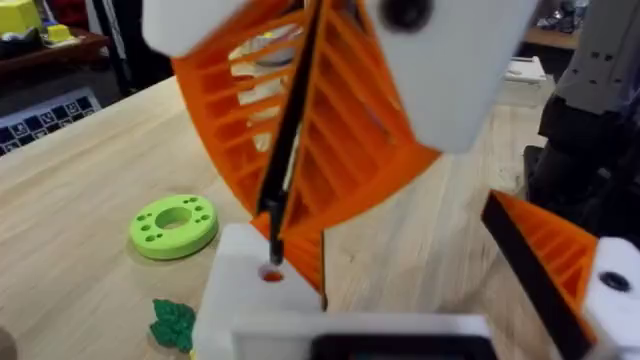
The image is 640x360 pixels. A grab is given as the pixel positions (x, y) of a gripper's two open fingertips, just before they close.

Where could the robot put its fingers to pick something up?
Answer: [[127, 252], [217, 241]]

